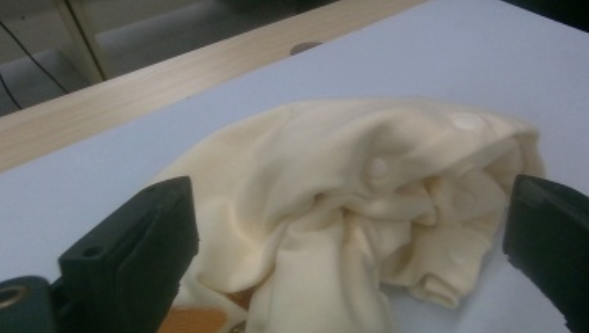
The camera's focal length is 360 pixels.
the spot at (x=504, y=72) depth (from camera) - 12.8 inches
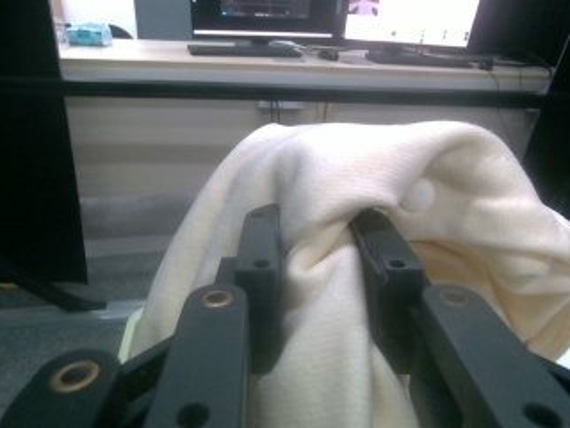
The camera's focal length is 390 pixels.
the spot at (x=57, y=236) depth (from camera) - 43.8 inches
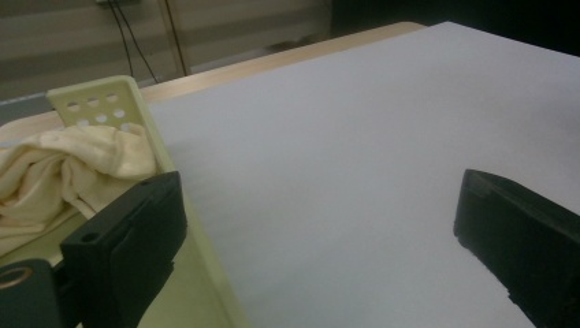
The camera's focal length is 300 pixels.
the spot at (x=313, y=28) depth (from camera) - 70.6 inches
